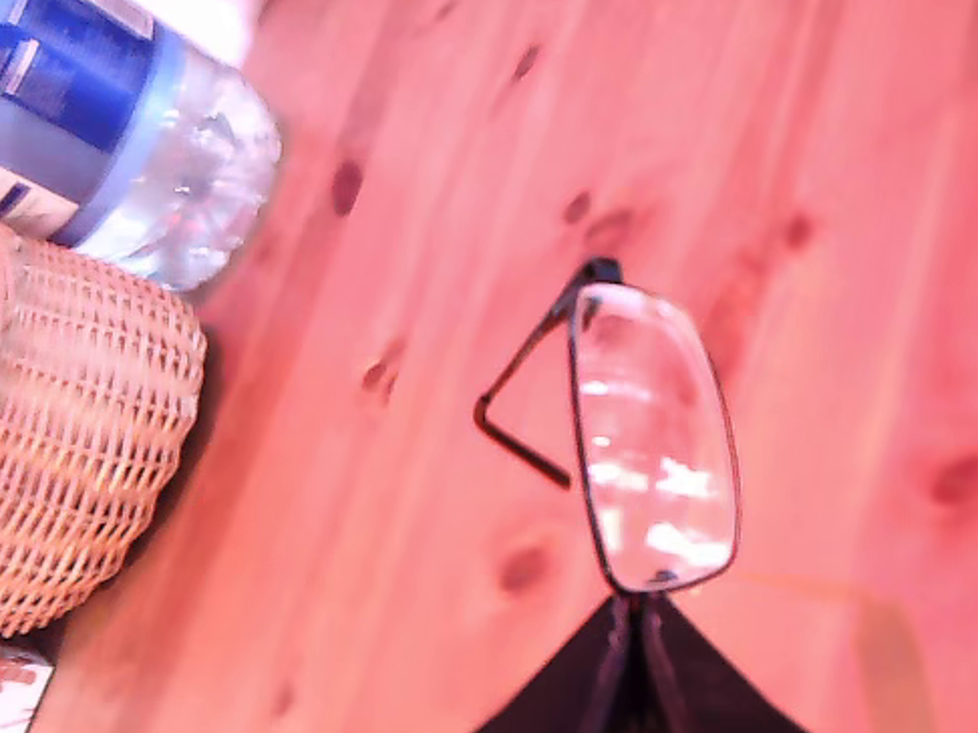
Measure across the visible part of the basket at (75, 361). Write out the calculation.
True size ≈ 19.4 cm
Edges: (76, 254), (76, 605)
Apparent size = 605 - 254 = 351 px
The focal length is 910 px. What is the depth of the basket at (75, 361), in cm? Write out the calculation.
Depth = focal length × true size / apparent size = 910 × 19.4 / 351 = 50.3 cm
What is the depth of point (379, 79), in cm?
53.6
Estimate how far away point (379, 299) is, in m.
0.452
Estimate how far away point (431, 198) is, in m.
0.454
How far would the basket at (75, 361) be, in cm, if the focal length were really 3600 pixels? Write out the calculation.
Depth = focal length × true size / apparent size = 3600 × 19.4 / 351 = 199.0 cm
